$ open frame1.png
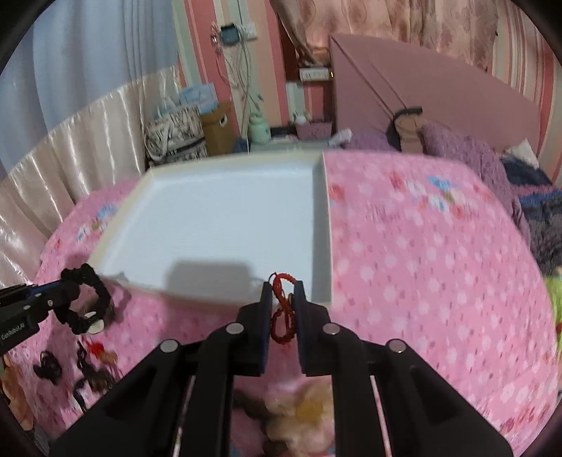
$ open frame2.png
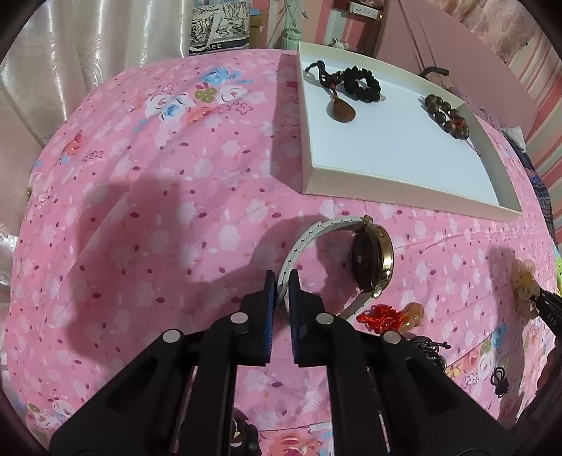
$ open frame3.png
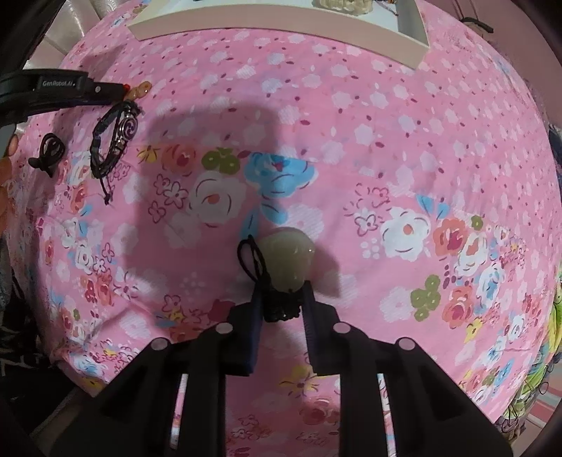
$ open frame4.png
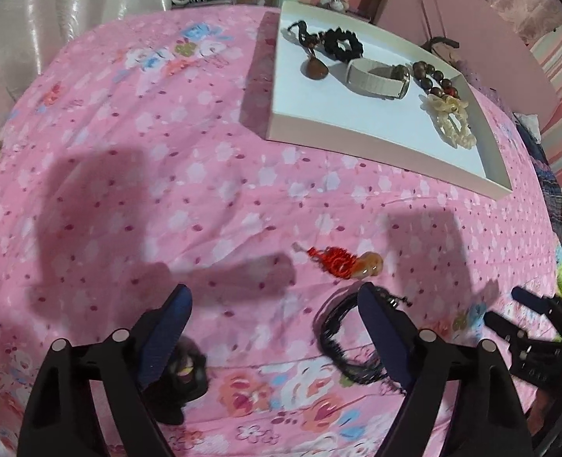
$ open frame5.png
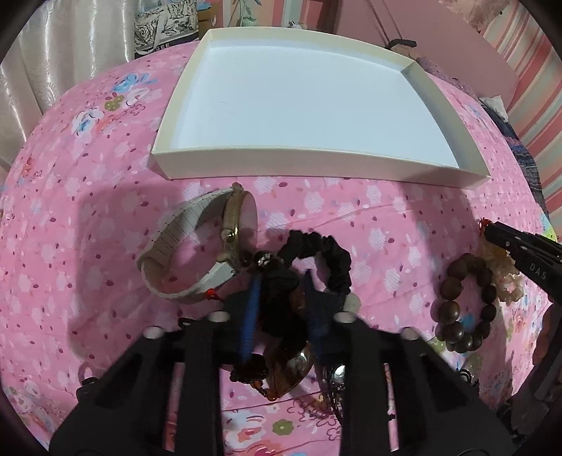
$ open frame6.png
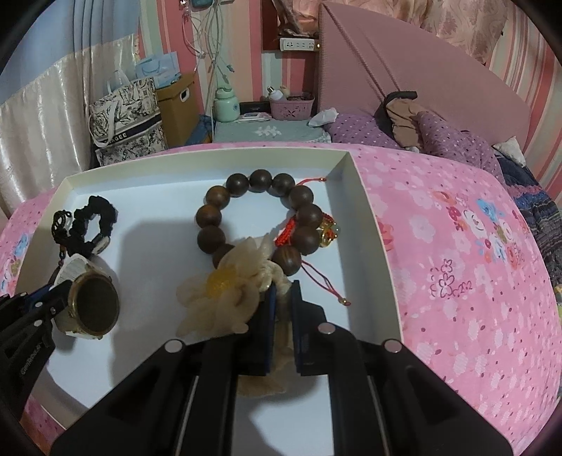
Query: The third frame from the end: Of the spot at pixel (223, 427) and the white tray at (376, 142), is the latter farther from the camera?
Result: yes
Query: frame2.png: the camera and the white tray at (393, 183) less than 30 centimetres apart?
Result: yes
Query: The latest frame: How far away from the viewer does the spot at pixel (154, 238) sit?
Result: The spot at pixel (154, 238) sits about 15.5 centimetres away.
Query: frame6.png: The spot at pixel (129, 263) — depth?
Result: Depth: 14.1 centimetres.
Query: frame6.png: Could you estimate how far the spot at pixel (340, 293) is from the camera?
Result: I'd say 13.4 centimetres.
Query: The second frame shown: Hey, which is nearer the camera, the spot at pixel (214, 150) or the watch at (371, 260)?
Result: The watch at (371, 260) is closer.
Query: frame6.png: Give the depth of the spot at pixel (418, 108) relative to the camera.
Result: Roughly 70.1 centimetres.
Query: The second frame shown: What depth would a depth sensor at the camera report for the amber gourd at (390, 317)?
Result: Roughly 12.2 centimetres.
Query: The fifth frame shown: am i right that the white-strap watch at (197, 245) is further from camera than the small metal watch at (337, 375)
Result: yes
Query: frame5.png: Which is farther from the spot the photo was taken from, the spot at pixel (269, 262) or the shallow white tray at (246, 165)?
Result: The shallow white tray at (246, 165) sits farther back.
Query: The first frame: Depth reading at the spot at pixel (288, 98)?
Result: It's 99.1 centimetres away.
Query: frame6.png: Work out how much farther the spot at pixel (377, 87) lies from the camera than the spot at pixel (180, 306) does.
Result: Just about 59.6 centimetres.
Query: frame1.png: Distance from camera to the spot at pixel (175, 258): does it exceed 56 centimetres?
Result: no
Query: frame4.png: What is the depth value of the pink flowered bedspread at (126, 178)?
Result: 15.2 centimetres.
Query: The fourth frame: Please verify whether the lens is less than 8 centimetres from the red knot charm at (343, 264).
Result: no
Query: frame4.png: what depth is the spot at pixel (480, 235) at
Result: Maybe 21.2 centimetres.
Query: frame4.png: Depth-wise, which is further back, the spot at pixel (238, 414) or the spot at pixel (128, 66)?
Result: The spot at pixel (128, 66) is the more distant one.
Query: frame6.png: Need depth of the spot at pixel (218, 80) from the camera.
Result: Looks like 76.9 centimetres.
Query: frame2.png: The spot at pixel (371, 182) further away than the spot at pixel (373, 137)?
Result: no
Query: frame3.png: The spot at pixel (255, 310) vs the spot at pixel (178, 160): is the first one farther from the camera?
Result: no
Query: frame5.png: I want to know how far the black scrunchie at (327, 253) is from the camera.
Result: The black scrunchie at (327, 253) sits about 12.9 centimetres away.
